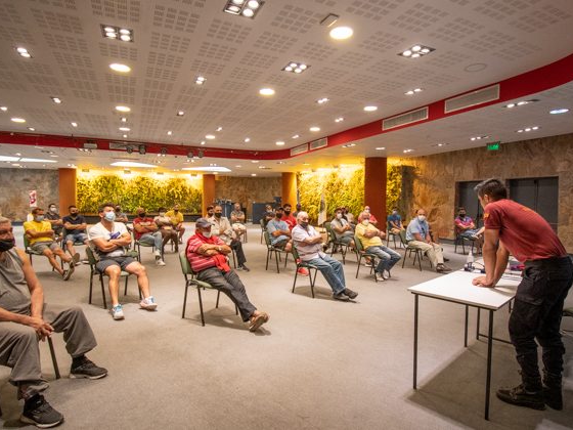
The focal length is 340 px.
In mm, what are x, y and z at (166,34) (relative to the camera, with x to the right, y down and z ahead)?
(-1460, -2195, 4140)

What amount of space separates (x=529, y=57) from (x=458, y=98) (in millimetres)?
1663

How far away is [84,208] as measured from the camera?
20.0 m

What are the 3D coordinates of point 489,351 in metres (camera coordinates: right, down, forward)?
(1.39, 0.93, 2.29)

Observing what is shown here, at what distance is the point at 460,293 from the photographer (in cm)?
258

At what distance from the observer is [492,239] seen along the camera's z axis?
8.48 ft

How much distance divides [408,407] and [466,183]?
11532mm

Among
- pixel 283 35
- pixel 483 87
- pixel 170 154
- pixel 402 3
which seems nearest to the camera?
pixel 402 3

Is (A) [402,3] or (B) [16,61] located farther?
(B) [16,61]

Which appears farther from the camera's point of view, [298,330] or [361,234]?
[361,234]

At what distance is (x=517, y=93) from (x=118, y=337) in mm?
6810

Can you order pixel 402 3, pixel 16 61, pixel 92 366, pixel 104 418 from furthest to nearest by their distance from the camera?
pixel 16 61 > pixel 402 3 > pixel 92 366 > pixel 104 418

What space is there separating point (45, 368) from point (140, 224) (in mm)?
5586

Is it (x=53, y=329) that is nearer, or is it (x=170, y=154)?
(x=53, y=329)

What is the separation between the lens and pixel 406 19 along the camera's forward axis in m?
3.77

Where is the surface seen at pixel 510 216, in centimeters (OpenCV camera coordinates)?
(168, 1, 253)

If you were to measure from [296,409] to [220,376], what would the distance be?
79 cm

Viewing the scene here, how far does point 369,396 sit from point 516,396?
107 centimetres

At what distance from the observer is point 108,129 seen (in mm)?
9996

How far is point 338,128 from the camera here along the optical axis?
9725mm

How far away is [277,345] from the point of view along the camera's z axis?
3546mm

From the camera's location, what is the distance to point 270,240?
24.7 ft

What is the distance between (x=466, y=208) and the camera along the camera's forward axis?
12107mm
